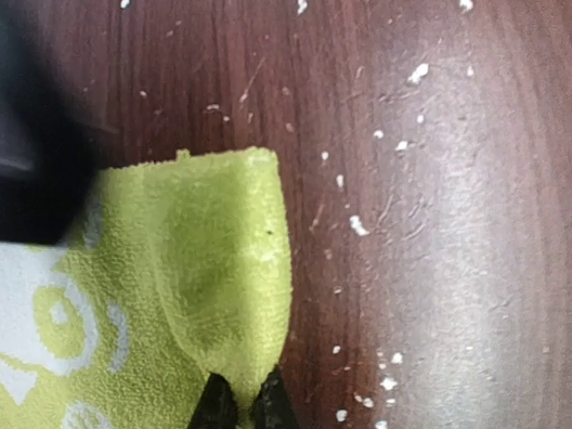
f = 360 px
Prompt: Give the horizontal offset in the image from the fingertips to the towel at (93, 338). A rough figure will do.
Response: left: 5 centimetres

